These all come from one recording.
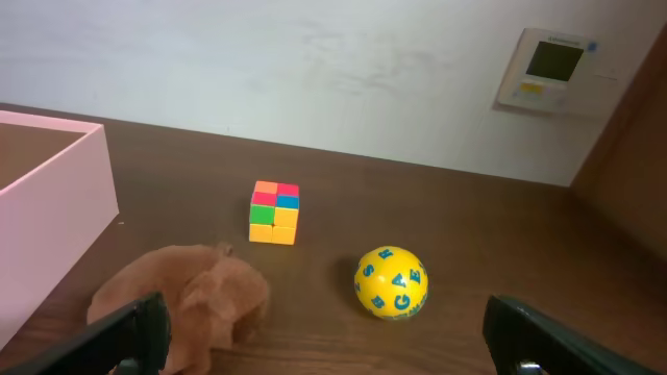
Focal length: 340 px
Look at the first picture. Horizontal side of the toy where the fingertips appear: right
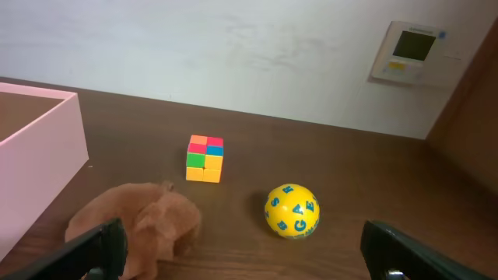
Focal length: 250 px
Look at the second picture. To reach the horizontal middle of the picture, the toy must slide right.
